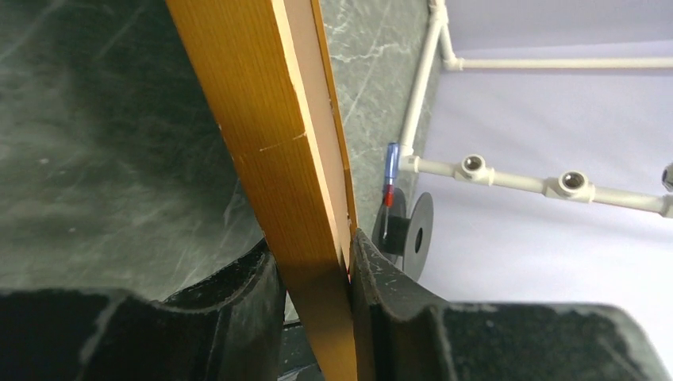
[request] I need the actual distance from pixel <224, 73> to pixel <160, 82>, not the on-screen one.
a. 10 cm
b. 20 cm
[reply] b
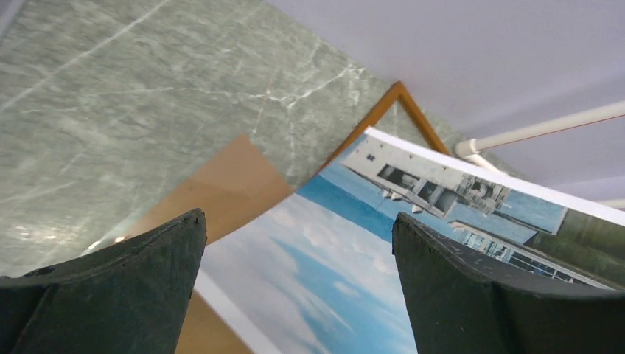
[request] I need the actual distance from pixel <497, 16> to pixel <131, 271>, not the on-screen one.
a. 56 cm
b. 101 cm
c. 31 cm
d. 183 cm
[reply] a
